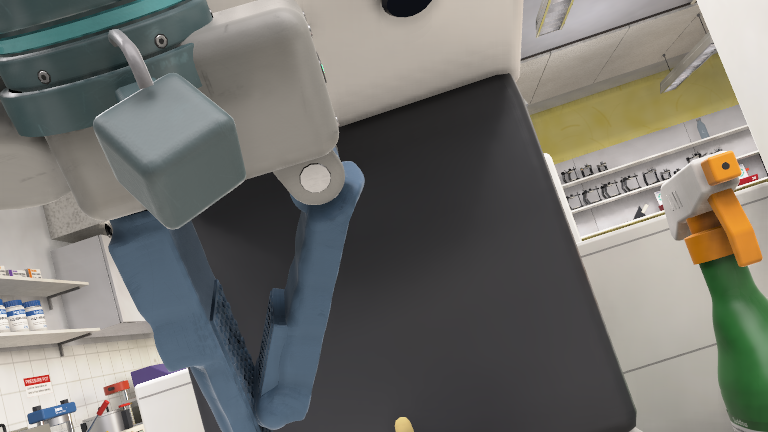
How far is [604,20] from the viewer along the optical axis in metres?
4.918

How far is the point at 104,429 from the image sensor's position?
361.7 centimetres

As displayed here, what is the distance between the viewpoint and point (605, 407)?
0.417 meters

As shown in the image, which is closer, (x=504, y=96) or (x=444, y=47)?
(x=444, y=47)

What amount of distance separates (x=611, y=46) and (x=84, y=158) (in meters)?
5.725

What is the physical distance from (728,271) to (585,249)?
0.176 m

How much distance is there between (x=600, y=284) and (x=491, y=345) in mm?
222

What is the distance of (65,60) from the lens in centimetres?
18.6

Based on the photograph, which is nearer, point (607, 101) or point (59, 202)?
point (59, 202)

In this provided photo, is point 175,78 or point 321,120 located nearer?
point 175,78

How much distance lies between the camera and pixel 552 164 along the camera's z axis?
2.631ft

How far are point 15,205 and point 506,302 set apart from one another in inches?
11.30

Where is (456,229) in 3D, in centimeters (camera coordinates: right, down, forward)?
(4.5, 0.8, 43.9)

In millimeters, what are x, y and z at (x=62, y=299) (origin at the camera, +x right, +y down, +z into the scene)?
(-1954, 508, 4287)

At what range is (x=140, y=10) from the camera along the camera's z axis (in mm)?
189

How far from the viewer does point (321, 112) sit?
0.212 m

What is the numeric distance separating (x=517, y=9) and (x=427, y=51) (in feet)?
0.185

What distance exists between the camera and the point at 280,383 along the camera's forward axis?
258 millimetres

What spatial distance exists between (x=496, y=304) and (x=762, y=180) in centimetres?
703.5

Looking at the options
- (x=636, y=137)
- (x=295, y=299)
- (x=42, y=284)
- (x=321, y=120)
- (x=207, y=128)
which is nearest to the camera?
(x=207, y=128)

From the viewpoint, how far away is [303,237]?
242 millimetres

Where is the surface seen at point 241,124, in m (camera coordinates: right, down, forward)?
(-0.042, -0.027, 0.208)

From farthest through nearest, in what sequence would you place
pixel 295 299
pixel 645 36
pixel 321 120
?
1. pixel 645 36
2. pixel 295 299
3. pixel 321 120
